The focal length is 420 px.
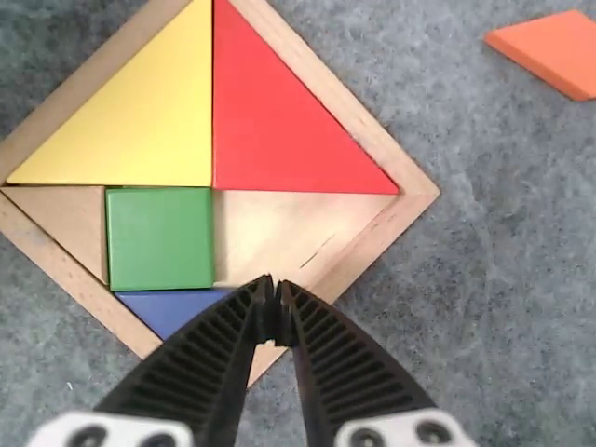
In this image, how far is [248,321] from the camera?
111 millimetres

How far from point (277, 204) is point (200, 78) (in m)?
0.05

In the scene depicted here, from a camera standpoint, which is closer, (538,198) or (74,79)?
(74,79)

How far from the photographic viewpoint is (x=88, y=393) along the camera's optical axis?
0.531 ft

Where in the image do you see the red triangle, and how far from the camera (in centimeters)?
[280,122], 15.5 centimeters

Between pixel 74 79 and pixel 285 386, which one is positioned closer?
pixel 74 79

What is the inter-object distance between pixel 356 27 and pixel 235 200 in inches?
3.25

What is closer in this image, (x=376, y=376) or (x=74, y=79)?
(x=376, y=376)

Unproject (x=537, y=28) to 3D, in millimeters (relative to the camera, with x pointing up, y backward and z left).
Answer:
(76, -168, -97)

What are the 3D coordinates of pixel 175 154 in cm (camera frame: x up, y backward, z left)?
(2.4, -15.1, 4.2)

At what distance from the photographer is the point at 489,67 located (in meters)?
0.17

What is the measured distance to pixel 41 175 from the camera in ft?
0.48

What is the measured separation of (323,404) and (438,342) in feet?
0.35

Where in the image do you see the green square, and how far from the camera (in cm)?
(159, 237), 15.4 cm

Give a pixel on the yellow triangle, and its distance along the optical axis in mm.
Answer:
[141,122], 150 mm

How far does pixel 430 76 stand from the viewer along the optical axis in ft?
0.56

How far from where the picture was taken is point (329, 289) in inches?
6.48

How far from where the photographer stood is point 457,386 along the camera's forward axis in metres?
0.18

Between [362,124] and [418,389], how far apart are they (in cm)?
10.3

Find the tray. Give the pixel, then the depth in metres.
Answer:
(410, 191), 0.165 metres

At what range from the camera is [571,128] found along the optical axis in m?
0.18
